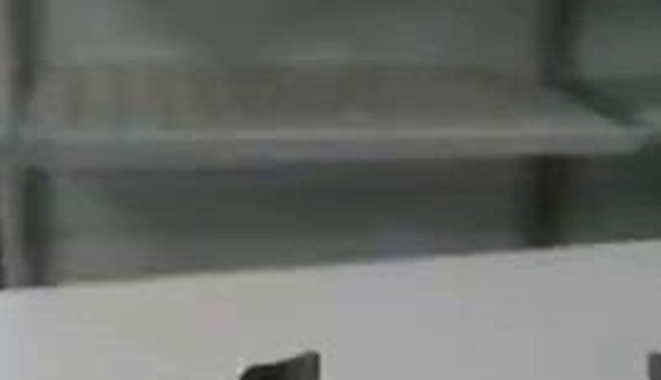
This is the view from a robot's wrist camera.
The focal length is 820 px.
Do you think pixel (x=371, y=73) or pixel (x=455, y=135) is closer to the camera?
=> Weighing pixel (x=371, y=73) against pixel (x=455, y=135) for camera distance, the nearer is pixel (x=455, y=135).
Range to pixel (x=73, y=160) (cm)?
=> The distance from the camera to pixel (x=73, y=160) is 103.1 cm.
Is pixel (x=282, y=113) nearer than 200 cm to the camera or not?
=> yes
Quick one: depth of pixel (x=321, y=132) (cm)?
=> Pixel (x=321, y=132) lies at roughly 112.5 cm from the camera.
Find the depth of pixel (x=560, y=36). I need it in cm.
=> In camera coordinates, pixel (x=560, y=36) has a depth of 152.8 cm.
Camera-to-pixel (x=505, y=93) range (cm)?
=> The depth of pixel (x=505, y=93) is 141.0 cm.
